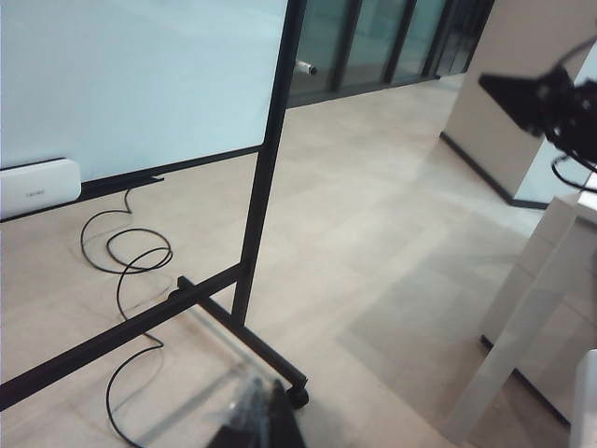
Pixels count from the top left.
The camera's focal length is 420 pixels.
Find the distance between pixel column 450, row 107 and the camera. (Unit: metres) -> 4.46
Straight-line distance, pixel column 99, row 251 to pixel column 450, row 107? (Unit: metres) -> 3.93
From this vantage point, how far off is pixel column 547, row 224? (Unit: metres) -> 1.27
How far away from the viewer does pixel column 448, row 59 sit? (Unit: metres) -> 4.80
